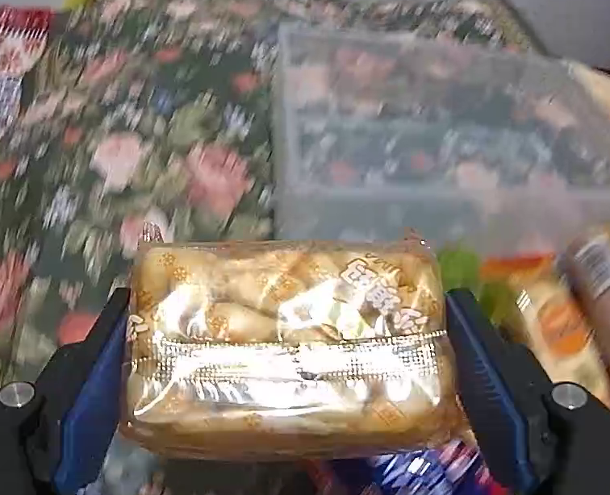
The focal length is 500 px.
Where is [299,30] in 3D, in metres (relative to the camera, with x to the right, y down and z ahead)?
(-0.003, -0.150, 0.321)

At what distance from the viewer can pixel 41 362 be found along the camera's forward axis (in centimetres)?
22.3

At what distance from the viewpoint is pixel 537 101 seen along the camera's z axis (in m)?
0.386

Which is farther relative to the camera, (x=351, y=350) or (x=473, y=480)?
(x=473, y=480)

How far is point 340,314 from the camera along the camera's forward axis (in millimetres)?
104

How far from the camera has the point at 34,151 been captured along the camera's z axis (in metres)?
0.326

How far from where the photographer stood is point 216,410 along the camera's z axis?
0.300 ft

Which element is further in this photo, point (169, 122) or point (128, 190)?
point (169, 122)

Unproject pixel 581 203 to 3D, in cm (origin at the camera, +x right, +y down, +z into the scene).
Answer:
(16.2, -2.0, 25.8)

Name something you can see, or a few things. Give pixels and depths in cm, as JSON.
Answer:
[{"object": "floral bedspread", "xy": [100, 171], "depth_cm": 30.8}, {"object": "biscuit pack", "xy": [287, 339], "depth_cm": 10.0}]

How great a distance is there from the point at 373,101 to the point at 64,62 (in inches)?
17.09

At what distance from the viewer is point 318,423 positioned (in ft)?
0.310

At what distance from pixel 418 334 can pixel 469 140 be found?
32.2cm

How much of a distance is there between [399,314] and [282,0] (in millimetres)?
644

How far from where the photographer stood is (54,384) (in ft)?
0.261

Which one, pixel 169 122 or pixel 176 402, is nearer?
pixel 176 402

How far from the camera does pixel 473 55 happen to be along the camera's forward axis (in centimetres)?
34.7

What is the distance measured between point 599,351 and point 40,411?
0.855ft
